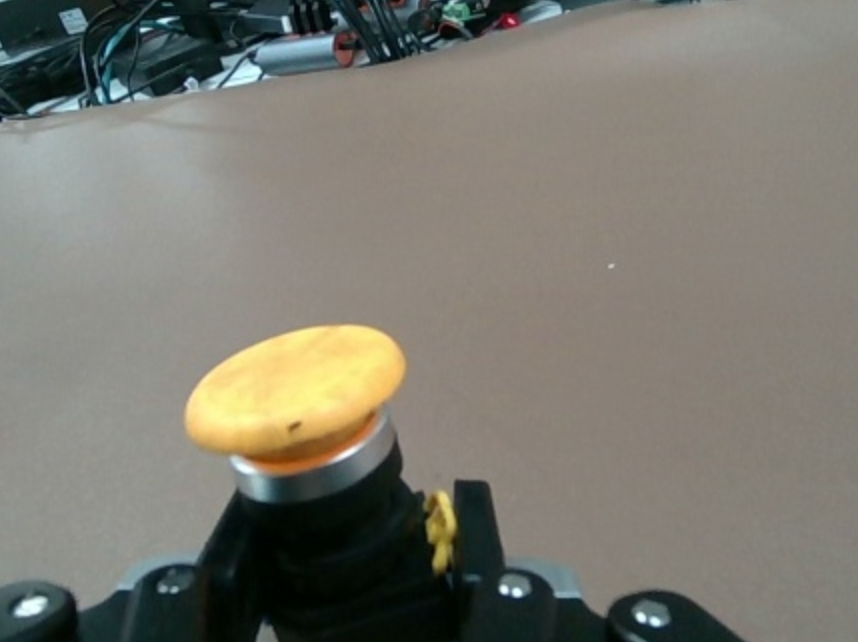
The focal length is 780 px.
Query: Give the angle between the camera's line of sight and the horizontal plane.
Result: 33 degrees
